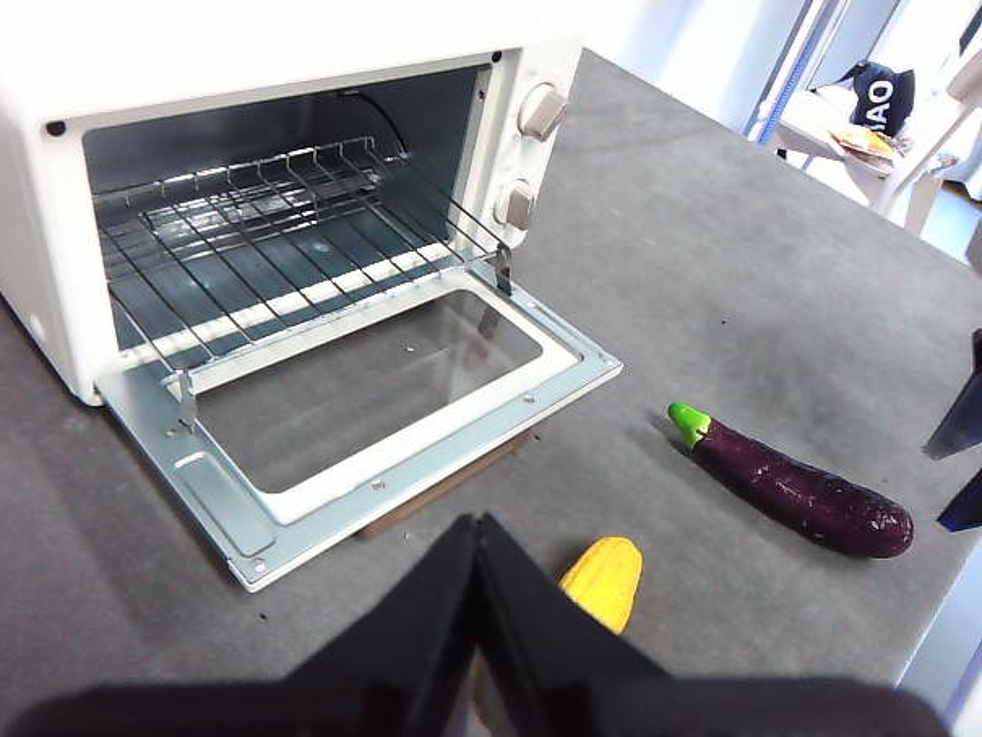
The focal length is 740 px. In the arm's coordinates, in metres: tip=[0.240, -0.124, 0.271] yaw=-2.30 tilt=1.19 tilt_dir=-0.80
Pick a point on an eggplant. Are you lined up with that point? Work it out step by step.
Eggplant: pixel (836, 512)
Going straight down, the gripper lands: below the picture
Error right in the picture ≈ 0.273 m
Error up in the picture ≈ 0.228 m
Picture right, in the arm's axes = (cos(yaw), sin(yaw)) = (cos(-2.30), sin(-2.30)) = (-0.666, -0.746)
Picture up, in the arm's axes = (-sin(yaw), cos(yaw)) = (0.746, -0.666)
Move = error right × picture right + error up × picture up = 0.273 × (-0.666, -0.746) + 0.228 × (0.746, -0.666) = (-0.012, -0.356) m
New position = tip + move = (0.240, -0.124) + (-0.012, -0.356) = (0.228, -0.480) m
Length of the move = √((-0.012)² + (-0.356)²) = 0.356 m
Lined up (within 0.02 m)? 0.356 ≥ 0.02, so no
